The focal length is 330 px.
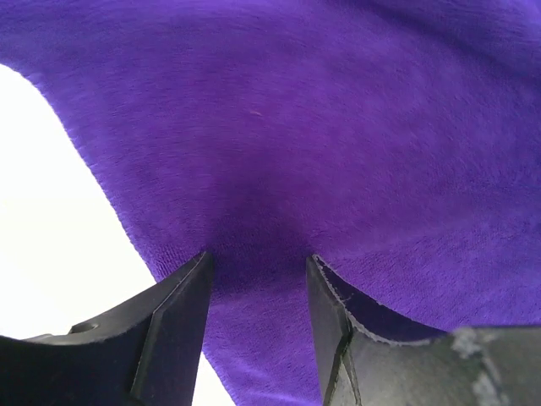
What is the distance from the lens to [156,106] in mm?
115

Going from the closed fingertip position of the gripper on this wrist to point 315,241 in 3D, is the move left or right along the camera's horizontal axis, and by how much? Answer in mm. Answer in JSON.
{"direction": "right", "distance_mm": 26}

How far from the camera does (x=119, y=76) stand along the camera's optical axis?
0.11 metres

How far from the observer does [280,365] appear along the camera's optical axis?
0.17 metres

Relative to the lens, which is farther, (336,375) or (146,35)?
(146,35)

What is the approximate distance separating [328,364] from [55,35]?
131 mm

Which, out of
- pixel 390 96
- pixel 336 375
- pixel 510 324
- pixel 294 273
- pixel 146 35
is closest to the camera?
pixel 336 375

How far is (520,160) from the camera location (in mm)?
142

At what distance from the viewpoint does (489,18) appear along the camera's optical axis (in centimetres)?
11.5

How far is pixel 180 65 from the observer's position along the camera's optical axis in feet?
0.36

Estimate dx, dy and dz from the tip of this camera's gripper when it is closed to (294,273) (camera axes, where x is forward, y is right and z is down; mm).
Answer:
(3, 17, 7)

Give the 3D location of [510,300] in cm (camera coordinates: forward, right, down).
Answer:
(17.7, 12.7, 5.2)

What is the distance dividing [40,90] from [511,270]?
0.22 meters

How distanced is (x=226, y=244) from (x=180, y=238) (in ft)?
0.06

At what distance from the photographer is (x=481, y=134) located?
0.14 meters

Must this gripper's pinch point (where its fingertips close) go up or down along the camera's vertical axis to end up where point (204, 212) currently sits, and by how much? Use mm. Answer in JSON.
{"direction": "up", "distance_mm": 22}

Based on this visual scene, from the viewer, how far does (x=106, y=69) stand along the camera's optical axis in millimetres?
109

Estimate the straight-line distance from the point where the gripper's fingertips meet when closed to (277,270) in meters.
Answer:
0.01

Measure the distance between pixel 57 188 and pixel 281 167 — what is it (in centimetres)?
9.0

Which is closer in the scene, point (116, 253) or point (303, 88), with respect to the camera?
point (303, 88)

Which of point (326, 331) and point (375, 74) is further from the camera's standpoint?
point (375, 74)

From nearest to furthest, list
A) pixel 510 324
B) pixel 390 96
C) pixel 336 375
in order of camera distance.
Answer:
pixel 336 375 → pixel 390 96 → pixel 510 324

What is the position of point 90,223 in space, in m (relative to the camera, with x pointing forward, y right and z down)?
(0.138, -0.078, 0.008)

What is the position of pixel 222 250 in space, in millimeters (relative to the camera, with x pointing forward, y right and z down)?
(142, -23, 19)

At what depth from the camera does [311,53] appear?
0.375ft

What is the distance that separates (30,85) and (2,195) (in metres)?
0.05

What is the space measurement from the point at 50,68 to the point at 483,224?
18.8 centimetres
